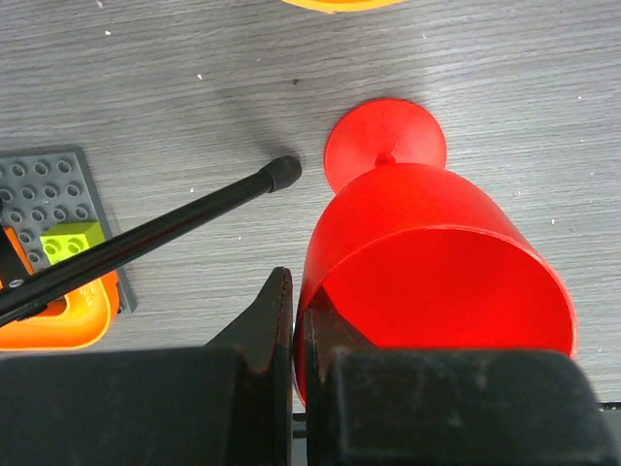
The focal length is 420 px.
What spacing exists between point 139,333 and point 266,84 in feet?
0.74

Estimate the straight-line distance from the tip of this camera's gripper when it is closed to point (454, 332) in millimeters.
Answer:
59

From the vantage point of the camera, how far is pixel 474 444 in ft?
0.10

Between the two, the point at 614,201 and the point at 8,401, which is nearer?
the point at 8,401

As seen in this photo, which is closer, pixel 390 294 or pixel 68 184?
pixel 390 294

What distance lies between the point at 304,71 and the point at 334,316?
179mm

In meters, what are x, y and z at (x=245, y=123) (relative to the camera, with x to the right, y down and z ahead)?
(-0.040, -0.067, 0.257)

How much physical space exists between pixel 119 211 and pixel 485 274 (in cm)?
24.2

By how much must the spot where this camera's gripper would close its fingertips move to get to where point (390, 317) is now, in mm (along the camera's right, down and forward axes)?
(35, 15, 16)

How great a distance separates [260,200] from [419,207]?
0.601 ft

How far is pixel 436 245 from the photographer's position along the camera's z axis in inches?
6.71

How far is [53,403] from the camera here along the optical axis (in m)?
0.03

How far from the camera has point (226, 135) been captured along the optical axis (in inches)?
10.29

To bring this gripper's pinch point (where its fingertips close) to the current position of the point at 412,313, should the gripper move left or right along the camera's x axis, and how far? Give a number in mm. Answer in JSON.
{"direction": "right", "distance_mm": 43}

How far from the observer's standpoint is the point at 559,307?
0.377ft

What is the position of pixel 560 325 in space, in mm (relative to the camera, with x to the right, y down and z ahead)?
(70, 26, 116)

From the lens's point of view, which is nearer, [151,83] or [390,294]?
[390,294]

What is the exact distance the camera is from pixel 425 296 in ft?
0.55

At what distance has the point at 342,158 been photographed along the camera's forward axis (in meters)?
0.25

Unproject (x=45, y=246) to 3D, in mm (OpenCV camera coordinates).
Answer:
(-172, 8, 270)

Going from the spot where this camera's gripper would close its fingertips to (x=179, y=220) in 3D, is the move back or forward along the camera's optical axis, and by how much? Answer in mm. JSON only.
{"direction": "forward", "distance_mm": 53}

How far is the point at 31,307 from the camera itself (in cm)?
15.8

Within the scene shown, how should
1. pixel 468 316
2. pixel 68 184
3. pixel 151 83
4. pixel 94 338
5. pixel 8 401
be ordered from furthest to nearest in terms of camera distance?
pixel 94 338
pixel 68 184
pixel 151 83
pixel 468 316
pixel 8 401

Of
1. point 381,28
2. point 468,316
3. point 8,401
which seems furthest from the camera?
point 381,28

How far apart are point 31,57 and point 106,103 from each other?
4.8 centimetres

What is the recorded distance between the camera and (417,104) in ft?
0.80

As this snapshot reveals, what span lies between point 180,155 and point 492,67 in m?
0.19
